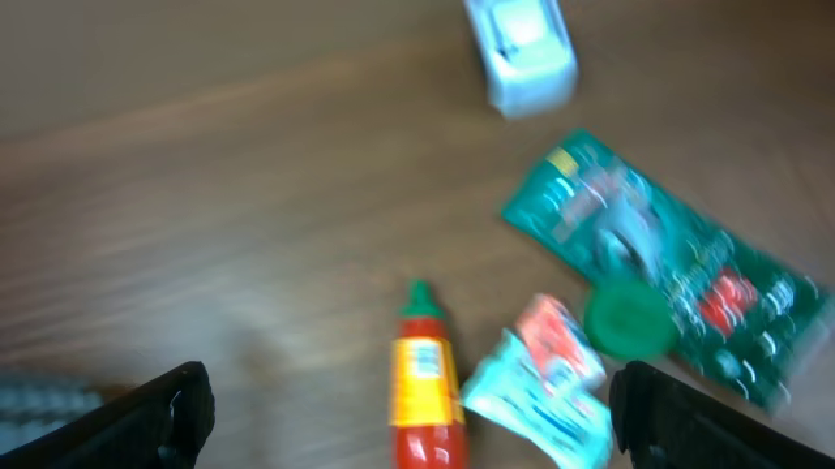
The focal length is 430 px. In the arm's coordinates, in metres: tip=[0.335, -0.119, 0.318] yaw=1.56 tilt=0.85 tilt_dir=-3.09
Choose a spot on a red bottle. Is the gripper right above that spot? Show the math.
Red bottle: at (427, 414)
Going straight down, the gripper lands at: (440, 402)
Gap right in the image ≈ -0.011 m
Gap up in the image ≈ -0.009 m
Image right, in the arm's axes = (cos(yaw), sin(yaw)) = (cos(1.56), sin(1.56)) = (0.011, 1.000)
Image up, in the arm's axes = (-sin(yaw), cos(yaw)) = (-1.000, 0.011)
Move = gap right × image right + gap up × image up = -0.011 × (0.011, 1.000) + (-0.009) × (-1.000, 0.011) = (0.009, -0.011) m
Target = tip + move = (0.335, -0.119) + (0.009, -0.011) = (0.344, -0.130) m
Distance to move = √(0.009² + (-0.011)²) = 0.014 m
Lined up (within 0.02 m)? 0.014 < 0.02, so yes
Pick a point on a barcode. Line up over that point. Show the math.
Barcode: at (424, 357)
Going straight down, the gripper lands at: (440, 402)
Gap right in the image ≈ -0.013 m
Gap up in the image ≈ 0.037 m
Image right, in the arm's axes = (cos(yaw), sin(yaw)) = (cos(1.56), sin(1.56)) = (0.011, 1.000)
Image up, in the arm's axes = (-sin(yaw), cos(yaw)) = (-1.000, 0.011)
Move = gap right × image right + gap up × image up = -0.013 × (0.011, 1.000) + 0.037 × (-1.000, 0.011) = (-0.037, -0.013) m
Target = tip + move = (0.335, -0.119) + (-0.037, -0.013) = (0.298, -0.132) m
Distance to move = √((-0.037)² + (-0.013)²) = 0.039 m
Already lined up (within 0.02 m)? 0.039 ≥ 0.02, so no
